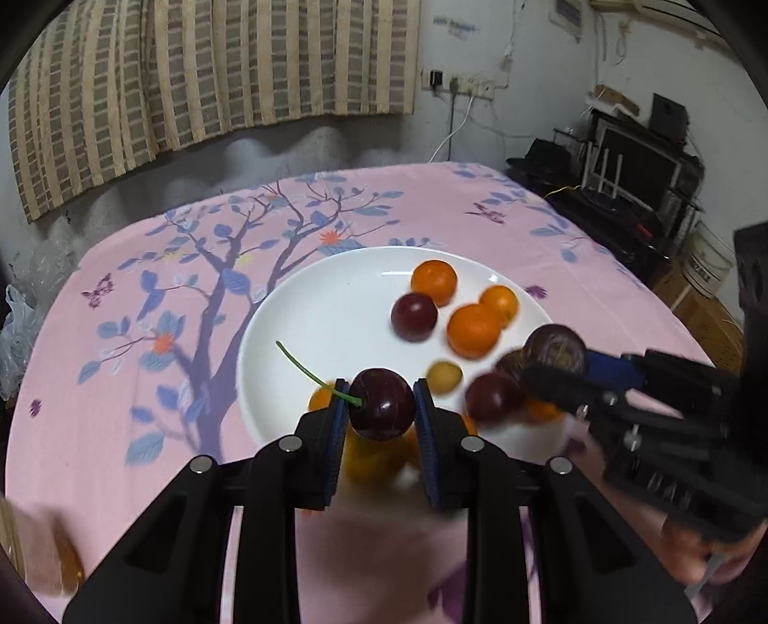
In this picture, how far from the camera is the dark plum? approx. 0.230 m
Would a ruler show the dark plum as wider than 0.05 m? no
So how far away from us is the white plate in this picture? approx. 0.241 m
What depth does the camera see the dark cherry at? approx. 0.104 m
